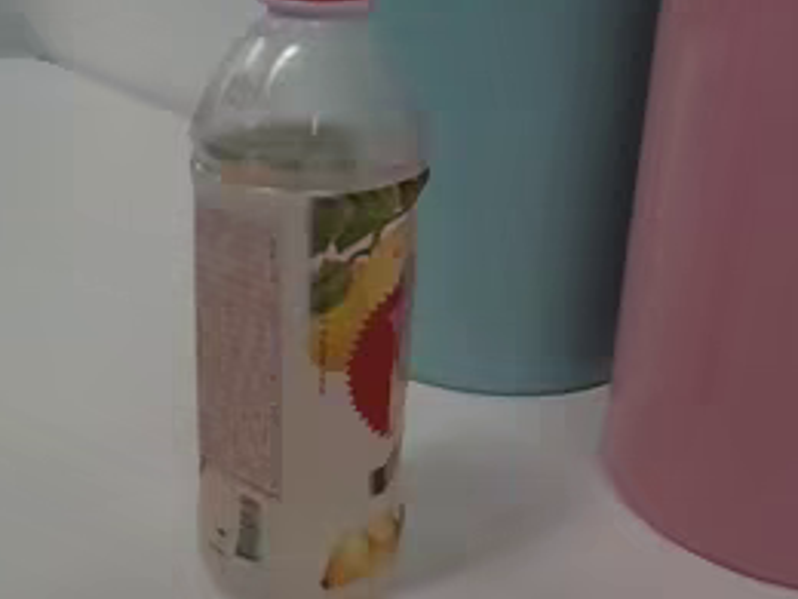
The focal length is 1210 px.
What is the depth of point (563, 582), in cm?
40.2
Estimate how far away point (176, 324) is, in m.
0.572
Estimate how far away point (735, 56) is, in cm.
34.7
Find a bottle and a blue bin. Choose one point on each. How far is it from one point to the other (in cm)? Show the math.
Bottle: pixel (314, 262), depth ≈ 32.6 cm
Blue bin: pixel (495, 90), depth ≈ 45.1 cm
Offset across the image ≈ 10.5 cm
Depth offset = 45.1 − 32.6 = 12.5 cm
Straight-line distance = √(offset across the image² + depth offset²) = √(10.5² + 12.5²) = 16.3 cm
